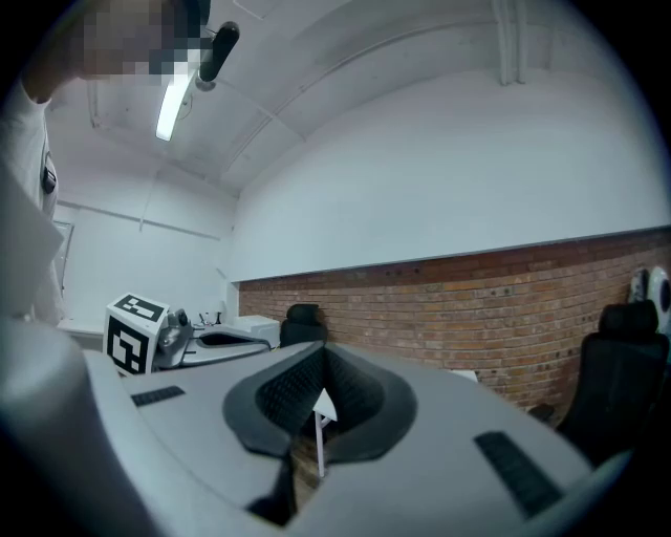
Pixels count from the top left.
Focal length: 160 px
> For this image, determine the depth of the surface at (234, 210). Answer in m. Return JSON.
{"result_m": 2.33}
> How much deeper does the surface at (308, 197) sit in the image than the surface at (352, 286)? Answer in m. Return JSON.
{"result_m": 0.19}
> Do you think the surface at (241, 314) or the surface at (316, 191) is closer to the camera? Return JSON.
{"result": "surface at (316, 191)"}
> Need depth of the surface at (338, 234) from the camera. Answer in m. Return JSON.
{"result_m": 1.11}
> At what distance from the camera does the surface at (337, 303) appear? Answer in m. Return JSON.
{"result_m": 1.21}
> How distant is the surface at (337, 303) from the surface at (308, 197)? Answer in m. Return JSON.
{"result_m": 0.94}
